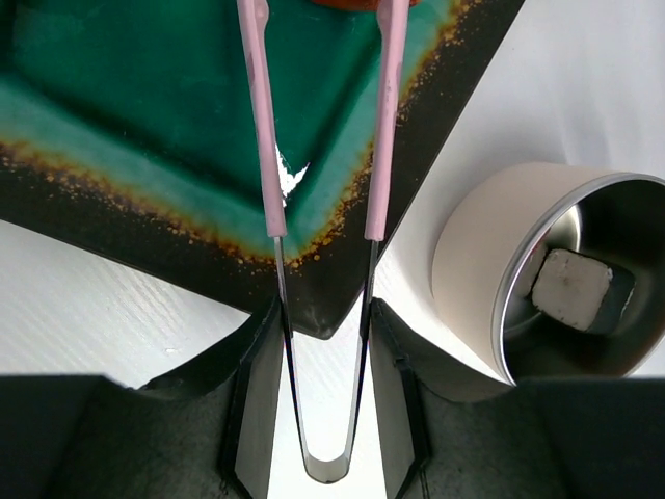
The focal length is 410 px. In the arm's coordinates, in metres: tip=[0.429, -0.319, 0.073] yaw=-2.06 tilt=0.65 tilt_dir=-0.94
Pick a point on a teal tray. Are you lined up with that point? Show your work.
Teal tray: pixel (130, 160)
Going straight down, the gripper lands at: (302, 271)
Gap right in the picture ≈ -0.067 m
Gap up in the picture ≈ 0.049 m
Picture right, in the arm's axes = (cos(yaw), sin(yaw)) = (cos(-2.06), sin(-2.06)) = (-0.470, -0.883)
Picture up, in the arm's axes = (-sin(yaw), cos(yaw)) = (0.883, -0.470)
Move = gap right * picture right + gap up * picture up = -0.067 * (-0.470, -0.883) + 0.049 * (0.883, -0.470) = (0.075, 0.036) m
Target = tip + move = (0.429, -0.319) + (0.075, 0.036) = (0.504, -0.283) m
Distance to move = sqrt(0.075^2 + 0.036^2) = 0.083 m
Lined up (within 0.02 m)? 0.083 >= 0.02, so no
